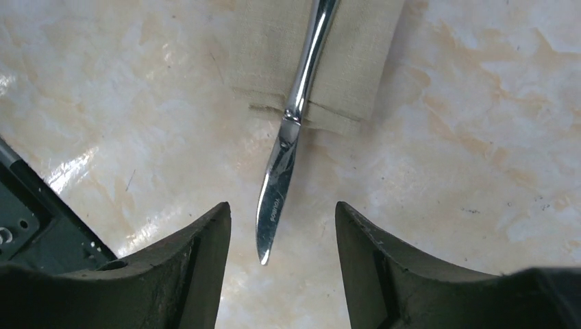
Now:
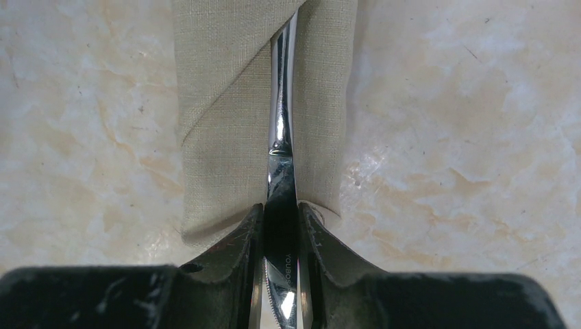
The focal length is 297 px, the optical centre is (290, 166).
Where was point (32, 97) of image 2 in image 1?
out of view
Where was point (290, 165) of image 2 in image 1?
moved
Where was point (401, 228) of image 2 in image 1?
[457, 99]
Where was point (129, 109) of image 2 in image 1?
out of view
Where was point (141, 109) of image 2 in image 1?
out of view
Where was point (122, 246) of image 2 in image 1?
[151, 64]
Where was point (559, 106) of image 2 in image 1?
out of view
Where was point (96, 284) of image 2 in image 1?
on the gripper
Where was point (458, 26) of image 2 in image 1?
out of view
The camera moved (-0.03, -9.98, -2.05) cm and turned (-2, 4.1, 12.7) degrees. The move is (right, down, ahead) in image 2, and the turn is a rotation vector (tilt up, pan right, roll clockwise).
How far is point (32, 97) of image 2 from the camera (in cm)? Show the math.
Match in image 1: out of view, so can't triangulate
Estimated depth ≈ 16.2 cm
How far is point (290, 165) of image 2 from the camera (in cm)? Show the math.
Match in image 1: it moved, so can't triangulate
Estimated depth ≈ 13.9 cm
